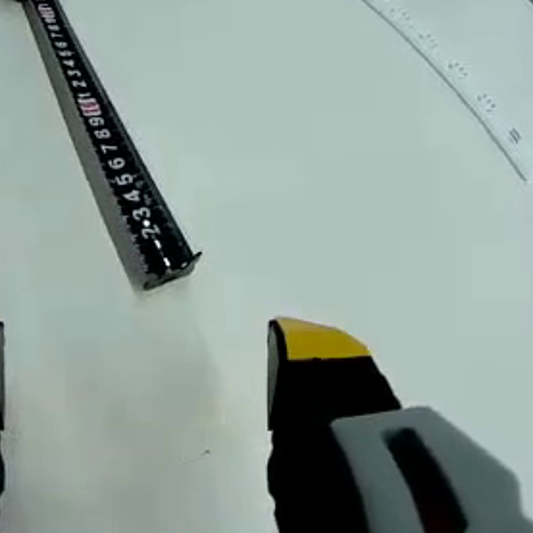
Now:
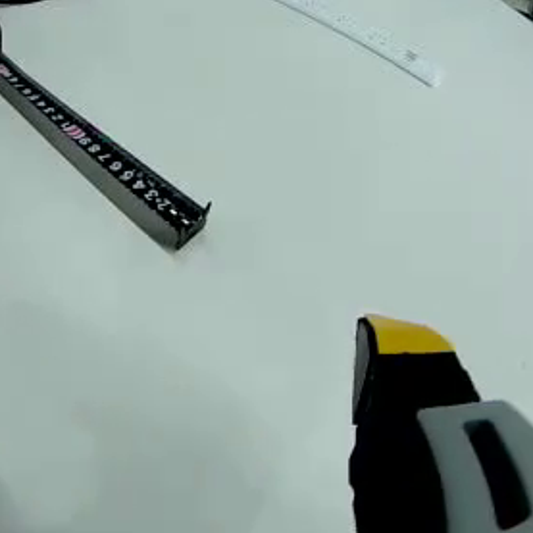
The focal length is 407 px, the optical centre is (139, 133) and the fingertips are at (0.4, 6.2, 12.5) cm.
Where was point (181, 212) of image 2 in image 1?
[166, 248]
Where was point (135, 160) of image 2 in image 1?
[140, 164]
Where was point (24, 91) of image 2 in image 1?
[58, 43]
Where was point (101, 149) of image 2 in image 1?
[110, 137]
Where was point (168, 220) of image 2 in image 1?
[145, 254]
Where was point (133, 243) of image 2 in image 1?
[105, 264]
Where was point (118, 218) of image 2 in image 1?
[99, 227]
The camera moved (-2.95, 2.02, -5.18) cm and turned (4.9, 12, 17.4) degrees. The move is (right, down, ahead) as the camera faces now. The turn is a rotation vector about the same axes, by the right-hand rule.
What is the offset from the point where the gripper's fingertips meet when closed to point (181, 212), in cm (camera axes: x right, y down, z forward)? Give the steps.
Same point in image 1: (166, 248)
Lens distortion: small
Without the rotation = (166, 248) rotated by (-4.9, -12, -17.4) degrees = (121, 285)
Parallax in y = 285 − 212 = 73 px
Pixels from centre = 285 − 133 = 152 px
Depth = (focal length × move down − pixels from centre × move ahead) / parallax = (407 × 2.02 − 152 × (-5.18)) / 73 = (822.14 − (-787.36)) / 73 = 1609.5 / 73 = 22.0 cm
Right of the camera = (x − centre x) × depth / focal length = (181 − 139) × 22.0 / 407 = 2.3 cm
Down from the camera = (y − centre y) × depth / focal length = (212 − 133) × 22.0 / 407 = 4.3 cm
Offset = (right, down, depth) − fingertips = (2.3, 4.3, 22.0) − (0.4, 6.2, 12.5) = (1.9, -1.9, 9.5) cm
Between the fingers? no
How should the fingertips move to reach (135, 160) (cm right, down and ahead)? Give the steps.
Same point in image 1: (140, 164)
Lens distortion: small
Without the rotation = (140, 164) rotated by (-4.9, -12, -17.4) degrees = (69, 211)
Parallax in x = 69 − 135 = -66 px
Pixels from centre = 69 − 139 = -70 px
Depth = (focal length × move right − pixels from centre × move ahead) / parallax = (407 × (-2.95) − (-70) × (-5.18)) / (-66) = (-1200.65 − 362.6) / (-66) = -1563.25 / (-66) = 23.7 cm
Right of the camera = (x − centre x) × depth / focal length = (135 − 139) × 23.7 / 407 = -0.2 cm
Down from the camera = (y − centre y) × depth / focal length = (160 − 133) × 23.7 / 407 = 1.6 cm
Offset = (right, down, depth) − fingertips = (-0.2, 1.6, 23.7) − (0.4, 6.2, 12.5) = (-0.6, -4.6, 11.2) cm
Between the fingers? no
